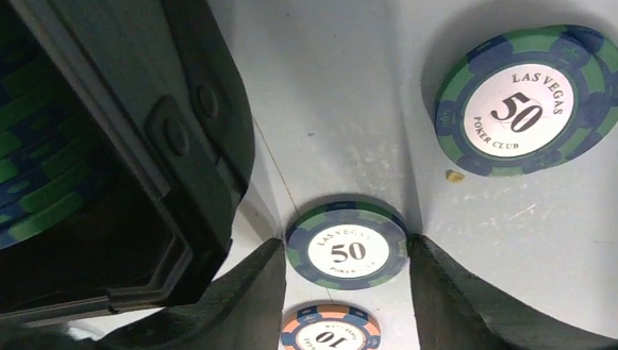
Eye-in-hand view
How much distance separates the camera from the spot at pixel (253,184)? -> 134 millimeters.
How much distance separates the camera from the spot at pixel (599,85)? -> 101 millimeters.
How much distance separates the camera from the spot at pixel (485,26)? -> 100 millimeters.
